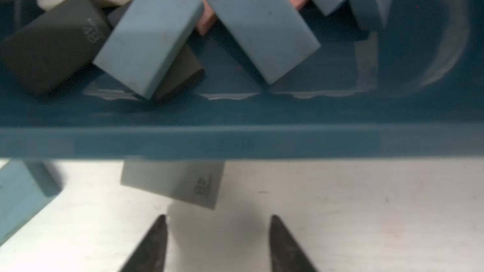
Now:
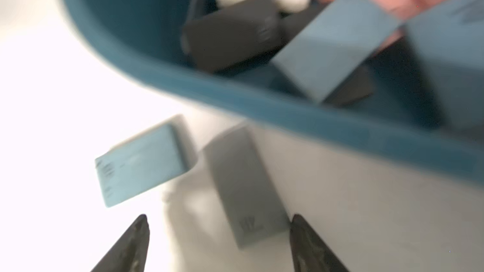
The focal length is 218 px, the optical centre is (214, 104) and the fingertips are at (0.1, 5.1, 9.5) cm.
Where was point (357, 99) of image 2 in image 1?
[187, 77]
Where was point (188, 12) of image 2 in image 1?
[15, 27]
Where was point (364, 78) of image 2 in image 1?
[190, 57]
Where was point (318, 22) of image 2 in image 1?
[130, 14]
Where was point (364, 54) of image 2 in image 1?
[175, 36]
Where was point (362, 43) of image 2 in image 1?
[172, 25]
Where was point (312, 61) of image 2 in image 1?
[130, 55]
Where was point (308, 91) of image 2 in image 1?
[131, 88]
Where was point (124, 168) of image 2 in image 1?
out of view
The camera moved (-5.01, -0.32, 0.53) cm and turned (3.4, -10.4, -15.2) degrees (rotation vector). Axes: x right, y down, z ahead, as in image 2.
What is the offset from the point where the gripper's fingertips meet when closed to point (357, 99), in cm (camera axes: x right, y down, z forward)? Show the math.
Match in image 1: (187, 77)
Lens distortion: small
Without the rotation = (187, 77) rotated by (-3.4, 10.4, 15.2) degrees = (233, 89)
Shift in x = 233 - 357 = -124 px
Pixels from centre = 233 - 214 = 19 px
Depth = (focal length * move right - pixels from centre * move ahead) / shift = (218 * (-5.01) - 19 * 0.53) / (-124) = (-1092.18 - 10.07) / (-124) = -1102.25 / (-124) = 8.9 cm
Right of the camera = (x - centre x) * depth / focal length = (357 - 214) * 8.9 / 218 = 5.8 cm
Down from the camera = (y - centre y) * depth / focal length = (99 - 104) * 8.9 / 218 = -0.2 cm
From the fingertips = (right, down, depth) - fingertips = (5.8, -0.2, 8.9) - (0.1, 5.1, 9.5) = (5.7, -5.3, -0.6) cm
Between the fingers? no
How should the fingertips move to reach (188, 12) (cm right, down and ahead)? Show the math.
Match in image 1: (15, 27)
Lens distortion: small
Without the rotation = (15, 27) rotated by (-3.4, 10.4, 15.2) degrees = (101, 12)
Shift in x = 101 - 188 = -87 px
Pixels from centre = 101 - 214 = -113 px
Depth = (focal length * move right - pixels from centre * move ahead) / shift = (218 * (-5.01) - (-113) * 0.53) / (-87) = (-1092.18 - (-59.89)) / (-87) = -1032.29 / (-87) = 11.9 cm
Right of the camera ~ -1.4 cm
Down from the camera ~ -4.6 cm
From the fingertips = (right, down, depth) - fingertips = (-1.4, -4.6, 11.9) - (0.1, 5.1, 9.5) = (-1.5, -9.7, 2.4) cm
Between the fingers? no
